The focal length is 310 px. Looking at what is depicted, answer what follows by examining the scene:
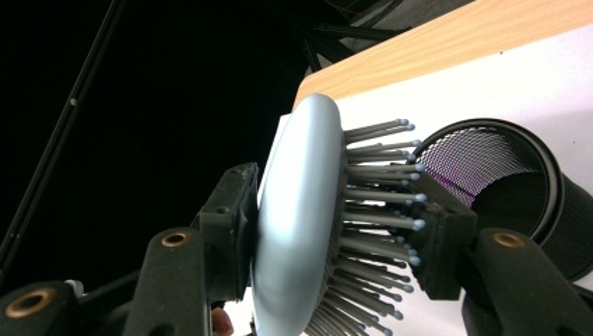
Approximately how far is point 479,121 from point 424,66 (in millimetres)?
237

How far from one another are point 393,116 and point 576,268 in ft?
0.745

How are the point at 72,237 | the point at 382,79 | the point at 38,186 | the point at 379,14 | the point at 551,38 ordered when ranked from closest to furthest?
the point at 551,38 → the point at 382,79 → the point at 38,186 → the point at 72,237 → the point at 379,14

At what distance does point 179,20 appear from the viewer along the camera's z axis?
114.6 centimetres

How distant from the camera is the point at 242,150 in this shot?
1.354 meters

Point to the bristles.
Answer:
(378, 198)

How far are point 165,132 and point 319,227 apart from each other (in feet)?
3.919

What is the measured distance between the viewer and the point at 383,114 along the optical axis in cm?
38.4

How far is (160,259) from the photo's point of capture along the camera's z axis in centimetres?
6.2

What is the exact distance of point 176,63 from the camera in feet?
3.776

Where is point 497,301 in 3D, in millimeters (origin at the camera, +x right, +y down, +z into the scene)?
(37, 25, 55)

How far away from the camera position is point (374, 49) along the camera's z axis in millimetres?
479

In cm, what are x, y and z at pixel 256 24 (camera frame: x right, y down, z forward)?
(-17.4, -63.2, 134.4)

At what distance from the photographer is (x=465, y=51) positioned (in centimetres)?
34.3

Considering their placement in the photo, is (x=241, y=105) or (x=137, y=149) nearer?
(x=137, y=149)

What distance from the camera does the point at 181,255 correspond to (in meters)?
0.063

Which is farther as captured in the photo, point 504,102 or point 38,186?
point 38,186

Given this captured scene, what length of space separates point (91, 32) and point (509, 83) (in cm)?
117.6
